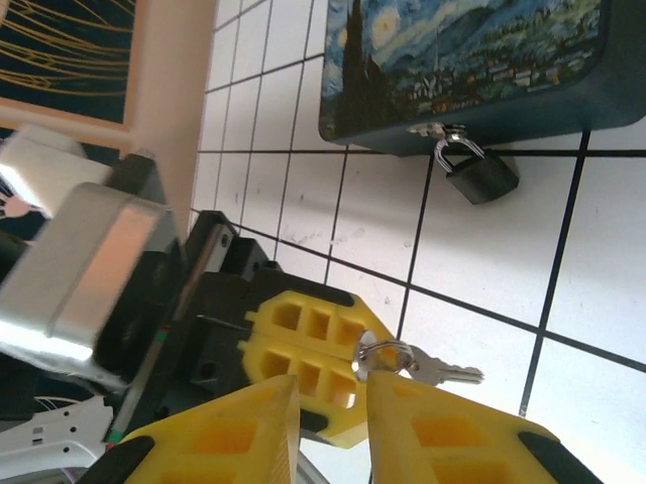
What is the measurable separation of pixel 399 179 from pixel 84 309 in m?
0.265

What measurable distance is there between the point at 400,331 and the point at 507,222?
11.4 centimetres

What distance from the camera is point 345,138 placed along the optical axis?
258 millimetres

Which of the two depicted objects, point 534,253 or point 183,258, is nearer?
point 183,258

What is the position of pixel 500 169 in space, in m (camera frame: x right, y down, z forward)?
(0.102, -0.044, 0.229)

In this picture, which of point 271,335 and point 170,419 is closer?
point 170,419

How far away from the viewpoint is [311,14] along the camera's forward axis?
428mm

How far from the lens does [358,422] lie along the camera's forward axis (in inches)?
5.13

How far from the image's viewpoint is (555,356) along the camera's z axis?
0.216m

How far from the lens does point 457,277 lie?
0.876 ft

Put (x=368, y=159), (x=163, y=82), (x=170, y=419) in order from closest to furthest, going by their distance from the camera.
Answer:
(x=170, y=419) → (x=368, y=159) → (x=163, y=82)

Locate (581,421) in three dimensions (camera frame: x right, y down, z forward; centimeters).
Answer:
(13.4, 9.1, 20.4)

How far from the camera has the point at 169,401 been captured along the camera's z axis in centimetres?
13.2

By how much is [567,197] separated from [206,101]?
604mm

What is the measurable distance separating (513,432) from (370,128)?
20.0 cm

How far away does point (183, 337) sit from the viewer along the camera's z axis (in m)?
0.140

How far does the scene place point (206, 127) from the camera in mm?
665
